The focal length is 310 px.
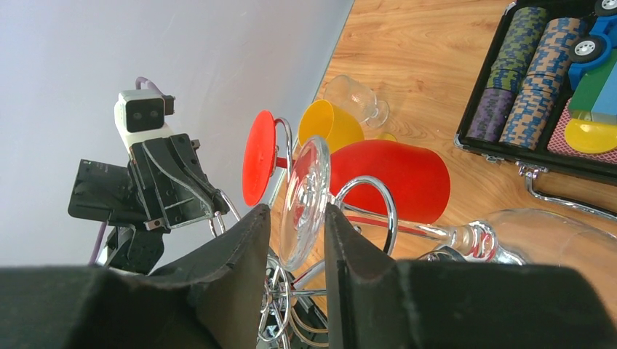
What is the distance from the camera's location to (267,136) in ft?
0.731

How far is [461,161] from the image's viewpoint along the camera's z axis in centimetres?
46.1

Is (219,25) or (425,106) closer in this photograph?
(425,106)

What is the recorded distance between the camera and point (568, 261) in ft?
1.047

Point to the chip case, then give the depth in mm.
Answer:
[553, 94], 356 mm

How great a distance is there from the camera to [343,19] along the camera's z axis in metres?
0.827

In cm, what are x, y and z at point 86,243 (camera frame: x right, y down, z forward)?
(-51.2, 16.5, 72.5)

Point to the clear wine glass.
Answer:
[466,236]

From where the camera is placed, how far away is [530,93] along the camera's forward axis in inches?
14.36

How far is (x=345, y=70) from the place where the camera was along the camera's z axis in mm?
720

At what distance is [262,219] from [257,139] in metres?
0.132

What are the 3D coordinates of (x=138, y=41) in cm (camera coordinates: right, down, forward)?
(-33.8, -26.7, 62.8)

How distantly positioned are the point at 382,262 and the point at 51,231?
842 millimetres

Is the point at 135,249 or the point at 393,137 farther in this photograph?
the point at 393,137

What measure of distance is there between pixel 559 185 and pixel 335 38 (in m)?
0.643

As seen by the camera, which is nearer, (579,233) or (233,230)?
(233,230)

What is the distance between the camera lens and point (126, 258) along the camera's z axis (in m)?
0.411

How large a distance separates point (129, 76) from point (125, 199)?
37.3cm

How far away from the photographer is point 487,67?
42.3 cm
